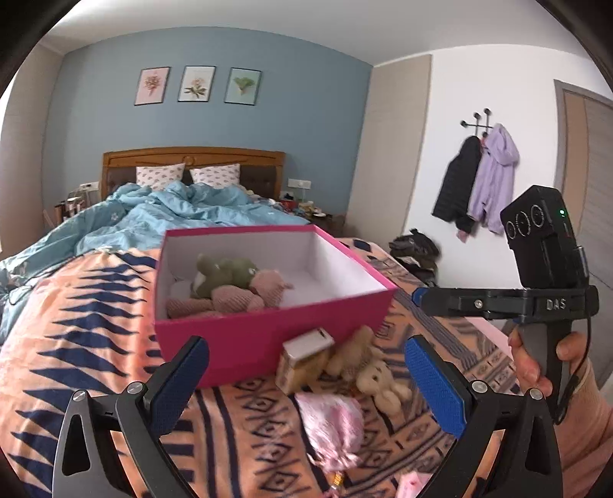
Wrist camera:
Query: depth of pixel 441,135 relative to pixel 323,423, how much more
Answer in a sentence.
Result: The front-to-back separation from pixel 323,423 back to pixel 441,135 is 4.1 ft.
Query: I need to know if pixel 396,253 is closer than 2 ft to the camera. Return a boolean.
Result: False
Query: what depth is pixel 236,177 at
Answer in a sentence.
Result: Along the camera's viewing axis, pixel 236,177 is 6.1 ft out.
Query: what's the real distance pixel 147,110 to pixel 236,177
Answer in a sentence.
Result: The segment joining pixel 147,110 and pixel 236,177 has a length of 3.8 ft.
